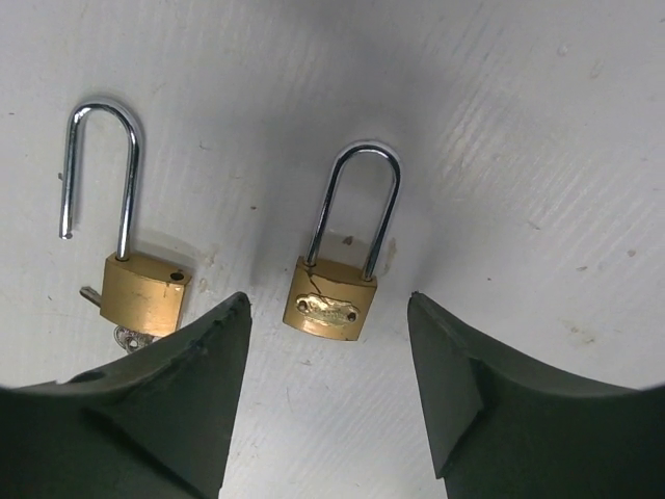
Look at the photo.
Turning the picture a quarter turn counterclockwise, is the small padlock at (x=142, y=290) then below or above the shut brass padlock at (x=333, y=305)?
below
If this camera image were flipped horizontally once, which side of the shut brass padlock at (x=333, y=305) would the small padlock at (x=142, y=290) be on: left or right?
right
